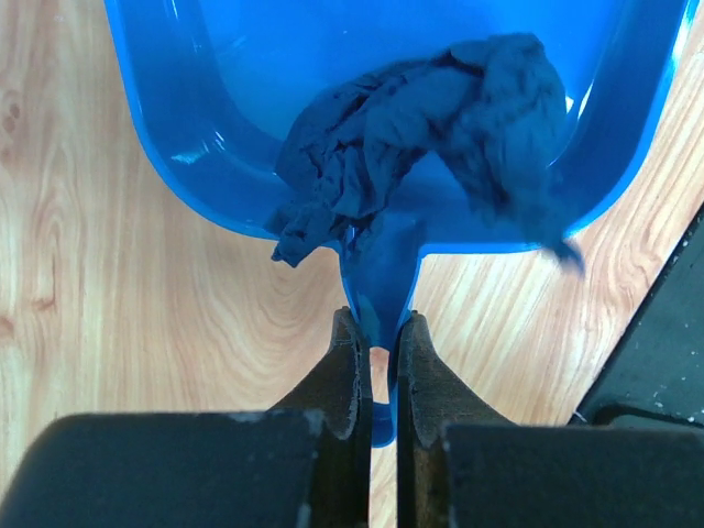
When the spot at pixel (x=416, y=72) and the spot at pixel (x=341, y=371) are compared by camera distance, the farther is the spot at pixel (x=416, y=72).
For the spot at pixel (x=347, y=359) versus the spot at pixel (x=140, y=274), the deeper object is the spot at pixel (x=140, y=274).
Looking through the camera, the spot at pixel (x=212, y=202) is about 12.2 centimeters away.
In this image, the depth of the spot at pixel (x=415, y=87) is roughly 12.2 centimeters.
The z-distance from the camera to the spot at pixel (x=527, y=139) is 12.4 centimeters.
